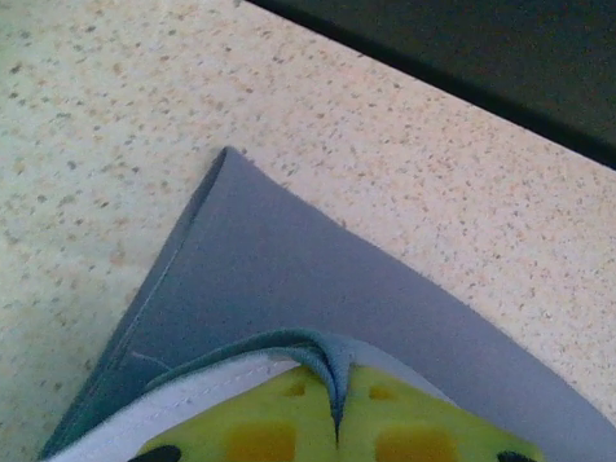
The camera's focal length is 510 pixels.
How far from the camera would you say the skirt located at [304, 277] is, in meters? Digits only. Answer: 0.258
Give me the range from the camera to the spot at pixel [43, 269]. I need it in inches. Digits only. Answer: 8.3
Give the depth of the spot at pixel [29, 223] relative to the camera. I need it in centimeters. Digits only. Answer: 21.1
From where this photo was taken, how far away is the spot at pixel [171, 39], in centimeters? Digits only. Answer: 24.8
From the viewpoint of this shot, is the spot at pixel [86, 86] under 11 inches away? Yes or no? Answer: Yes.
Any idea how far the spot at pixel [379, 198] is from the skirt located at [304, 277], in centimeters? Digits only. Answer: 6.5
